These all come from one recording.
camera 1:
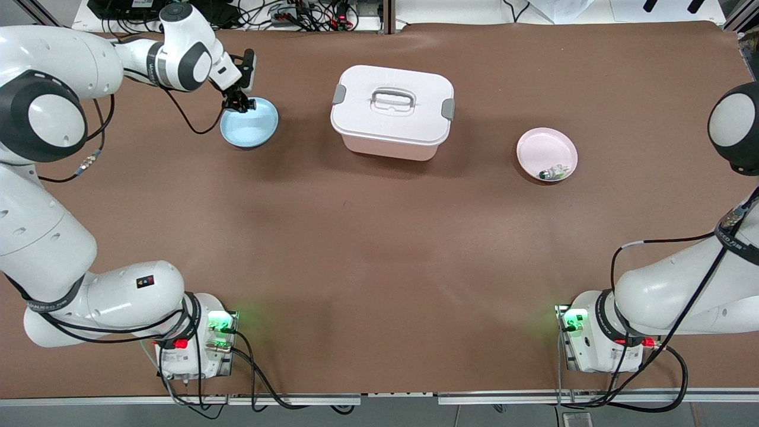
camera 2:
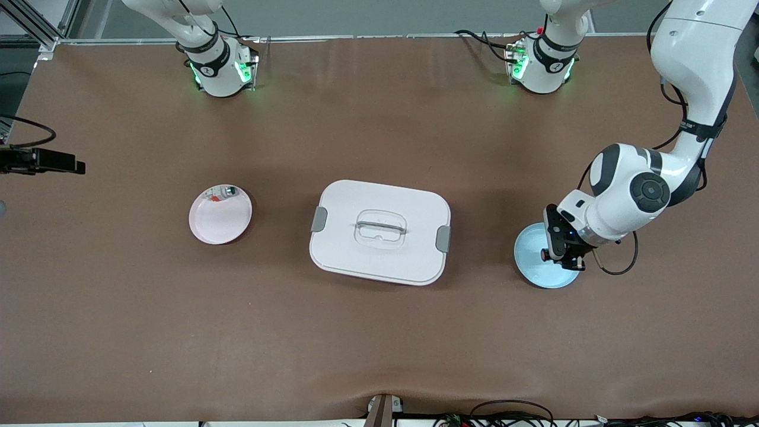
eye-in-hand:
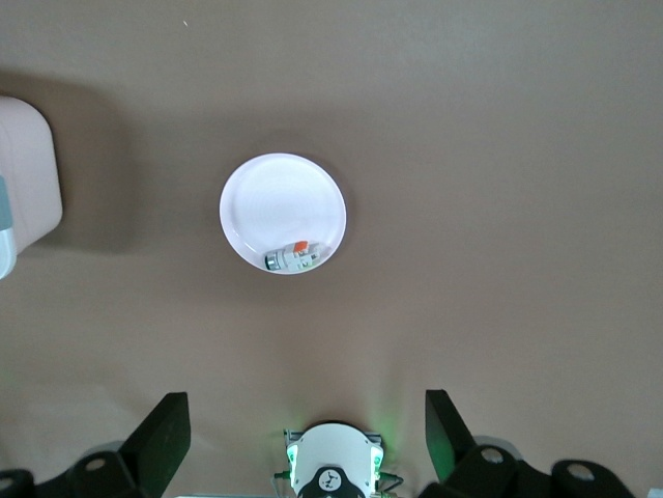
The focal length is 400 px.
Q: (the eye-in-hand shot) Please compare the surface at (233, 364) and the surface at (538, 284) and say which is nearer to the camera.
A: surface at (538, 284)
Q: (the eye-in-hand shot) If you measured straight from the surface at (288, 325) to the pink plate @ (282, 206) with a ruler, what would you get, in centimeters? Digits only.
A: 20.9
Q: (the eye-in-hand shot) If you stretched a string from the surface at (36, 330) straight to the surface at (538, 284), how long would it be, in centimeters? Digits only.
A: 86.2
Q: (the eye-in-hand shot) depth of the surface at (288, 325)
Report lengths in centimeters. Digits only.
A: 67.7
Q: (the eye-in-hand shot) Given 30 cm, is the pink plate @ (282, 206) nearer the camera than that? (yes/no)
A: no
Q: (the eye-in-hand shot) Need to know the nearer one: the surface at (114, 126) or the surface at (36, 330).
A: surface at (114, 126)
